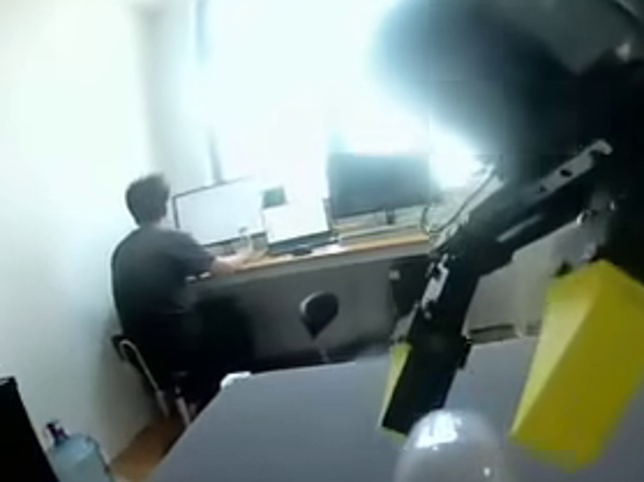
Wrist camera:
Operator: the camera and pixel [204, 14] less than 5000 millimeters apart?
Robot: yes
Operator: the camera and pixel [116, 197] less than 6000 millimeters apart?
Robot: yes
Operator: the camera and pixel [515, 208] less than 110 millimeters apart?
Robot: no
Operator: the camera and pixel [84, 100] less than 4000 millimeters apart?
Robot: yes
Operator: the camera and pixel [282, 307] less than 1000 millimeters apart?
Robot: no
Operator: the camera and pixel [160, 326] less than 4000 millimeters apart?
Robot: yes
